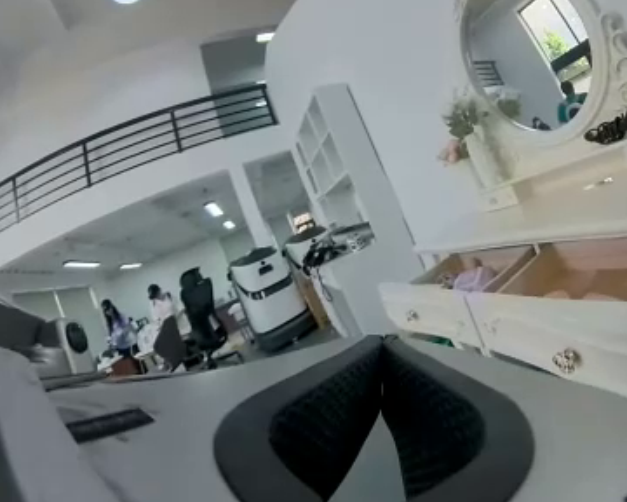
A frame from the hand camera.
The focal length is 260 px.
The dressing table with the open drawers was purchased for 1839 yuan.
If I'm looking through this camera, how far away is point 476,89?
About 2.4 feet.

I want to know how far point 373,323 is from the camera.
The depth is 5.4 feet.

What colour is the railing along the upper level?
Black

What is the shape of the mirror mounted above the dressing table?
The mirror is a rounded oval.

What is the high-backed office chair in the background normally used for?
It is normally used for sitting on while working at a desk.

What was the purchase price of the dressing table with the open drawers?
The dressing table was purchased for 1839 yuan.

